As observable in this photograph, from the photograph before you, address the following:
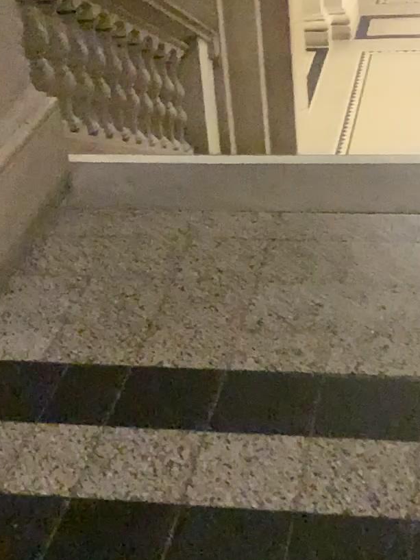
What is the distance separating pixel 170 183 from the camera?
302 cm

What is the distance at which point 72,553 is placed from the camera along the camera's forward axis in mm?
1815

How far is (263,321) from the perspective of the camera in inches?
92.5

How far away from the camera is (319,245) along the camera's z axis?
2.63m

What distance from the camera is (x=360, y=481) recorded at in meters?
1.88

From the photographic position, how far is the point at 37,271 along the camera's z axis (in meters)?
2.64

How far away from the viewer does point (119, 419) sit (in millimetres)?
2094

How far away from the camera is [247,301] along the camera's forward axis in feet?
7.96
